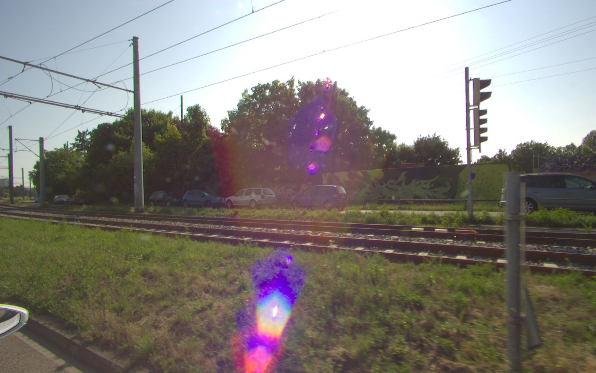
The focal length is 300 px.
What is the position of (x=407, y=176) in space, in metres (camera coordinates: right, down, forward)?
(9.00, -1.22, 25.09)

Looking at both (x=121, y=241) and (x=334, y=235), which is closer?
(x=121, y=241)

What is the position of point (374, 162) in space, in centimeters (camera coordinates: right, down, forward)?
(1152, -433, 4639)

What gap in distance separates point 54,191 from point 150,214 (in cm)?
5589

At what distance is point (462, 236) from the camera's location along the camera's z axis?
7.22 metres

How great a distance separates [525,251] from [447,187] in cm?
1909

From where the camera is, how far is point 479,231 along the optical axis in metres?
8.37

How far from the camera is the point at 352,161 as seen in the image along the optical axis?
37511 mm

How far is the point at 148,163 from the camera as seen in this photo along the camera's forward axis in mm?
32869

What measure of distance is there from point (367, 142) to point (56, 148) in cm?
5958

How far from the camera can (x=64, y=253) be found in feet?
18.4

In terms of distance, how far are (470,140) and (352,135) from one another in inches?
1087

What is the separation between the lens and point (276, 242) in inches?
296

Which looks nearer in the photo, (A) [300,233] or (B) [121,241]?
(B) [121,241]

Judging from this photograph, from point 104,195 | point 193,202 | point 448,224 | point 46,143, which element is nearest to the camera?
point 448,224

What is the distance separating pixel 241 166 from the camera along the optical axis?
2932cm

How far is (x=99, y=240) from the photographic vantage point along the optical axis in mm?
6329

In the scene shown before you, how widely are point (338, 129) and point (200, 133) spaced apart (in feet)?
51.8

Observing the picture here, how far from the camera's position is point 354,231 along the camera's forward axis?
8715mm

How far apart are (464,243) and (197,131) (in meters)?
27.6

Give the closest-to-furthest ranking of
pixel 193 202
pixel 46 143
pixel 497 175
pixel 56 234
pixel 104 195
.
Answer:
pixel 56 234, pixel 497 175, pixel 193 202, pixel 46 143, pixel 104 195

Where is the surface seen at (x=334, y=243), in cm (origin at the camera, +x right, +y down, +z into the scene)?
(85, 115, 712)

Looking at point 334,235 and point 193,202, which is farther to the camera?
point 193,202
